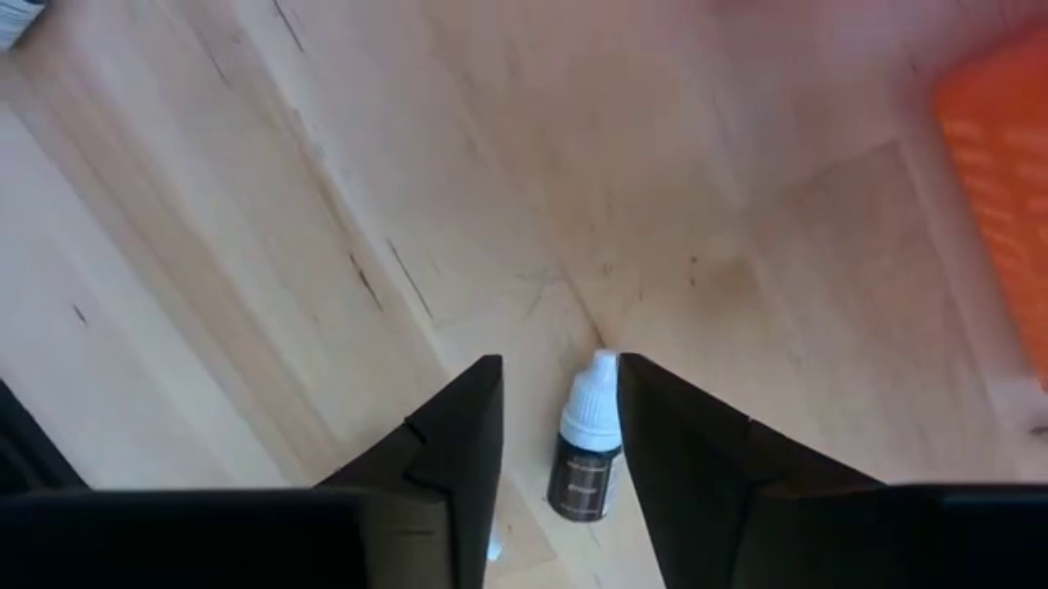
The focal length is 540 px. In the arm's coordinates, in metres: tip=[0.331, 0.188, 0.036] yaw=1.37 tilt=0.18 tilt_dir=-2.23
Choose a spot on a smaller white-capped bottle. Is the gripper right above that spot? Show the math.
Smaller white-capped bottle: pixel (587, 463)
Where the gripper would land: (585, 314)
Gap right in the image ~ 0.002 m
Gap up in the image ~ -0.037 m
Image right, in the arm's axes = (cos(yaw), sin(yaw)) = (cos(1.37), sin(1.37)) = (0.199, 0.980)
Image up, in the arm's axes = (-sin(yaw), cos(yaw)) = (-0.980, 0.199)
Move = gap right * image right + gap up * image up = 0.002 * (0.199, 0.980) + (-0.037) * (-0.980, 0.199) = (0.037, -0.005) m
Target = tip + move = (0.331, 0.188) + (0.037, -0.005) = (0.368, 0.183) m
Distance to move = sqrt(0.037**2 + (-0.005)**2) = 0.037 m
Lined up (within 0.02 m)? 0.037 >= 0.02, so no
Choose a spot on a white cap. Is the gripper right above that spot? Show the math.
White cap: pixel (591, 431)
Where the gripper would land: (585, 314)
Gap right in the image ~ 0.004 m
Gap up in the image ~ -0.028 m
Image right, in the arm's axes = (cos(yaw), sin(yaw)) = (cos(1.37), sin(1.37)) = (0.199, 0.980)
Image up, in the arm's axes = (-sin(yaw), cos(yaw)) = (-0.980, 0.199)
Move = gap right * image right + gap up * image up = 0.004 * (0.199, 0.980) + (-0.028) * (-0.980, 0.199) = (0.028, -0.002) m
Target = tip + move = (0.331, 0.188) + (0.028, -0.002) = (0.359, 0.186) m
Distance to move = sqrt(0.028**2 + (-0.002)**2) = 0.028 m
Lined up (within 0.02 m)? 0.028 >= 0.02, so no
